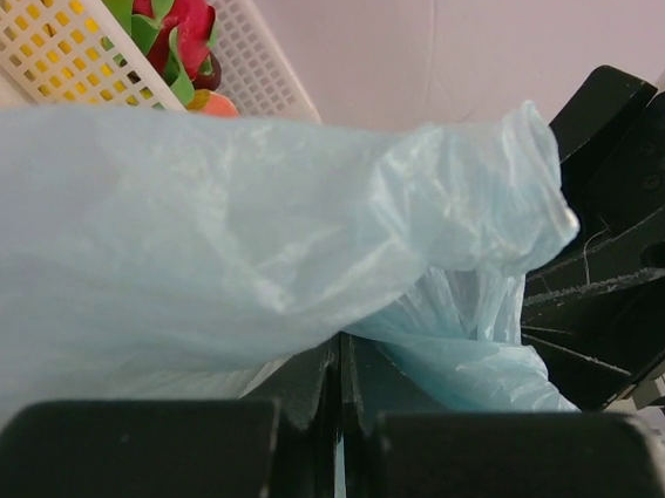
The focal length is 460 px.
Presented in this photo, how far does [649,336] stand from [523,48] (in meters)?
0.421

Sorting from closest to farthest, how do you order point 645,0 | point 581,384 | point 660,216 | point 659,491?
point 659,491
point 660,216
point 581,384
point 645,0

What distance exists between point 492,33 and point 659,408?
40.4 cm

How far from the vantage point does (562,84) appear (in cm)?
49.2

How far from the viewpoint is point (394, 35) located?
0.483 m

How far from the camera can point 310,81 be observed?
1.704ft

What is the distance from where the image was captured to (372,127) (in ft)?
1.795

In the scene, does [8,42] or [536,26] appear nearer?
[8,42]

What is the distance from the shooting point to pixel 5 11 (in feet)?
0.860

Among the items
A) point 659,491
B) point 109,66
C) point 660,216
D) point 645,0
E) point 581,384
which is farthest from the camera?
point 645,0

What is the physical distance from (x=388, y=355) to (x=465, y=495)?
2.91 inches

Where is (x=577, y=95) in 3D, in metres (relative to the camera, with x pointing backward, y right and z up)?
(-0.165, 0.089, 0.056)

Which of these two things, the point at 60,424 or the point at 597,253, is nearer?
the point at 60,424

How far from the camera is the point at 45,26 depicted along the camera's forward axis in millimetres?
263

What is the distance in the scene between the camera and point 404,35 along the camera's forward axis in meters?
0.482

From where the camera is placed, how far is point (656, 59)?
0.463 metres

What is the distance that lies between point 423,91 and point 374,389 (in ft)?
1.597

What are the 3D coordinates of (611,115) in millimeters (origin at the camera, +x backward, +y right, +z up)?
(-152, 94, 45)

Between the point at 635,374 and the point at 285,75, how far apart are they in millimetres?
445

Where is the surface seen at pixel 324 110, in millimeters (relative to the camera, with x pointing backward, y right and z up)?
(-539, -9, 161)

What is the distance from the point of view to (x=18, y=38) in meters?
0.273

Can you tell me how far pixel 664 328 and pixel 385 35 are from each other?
429mm

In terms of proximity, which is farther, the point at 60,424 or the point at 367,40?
the point at 367,40
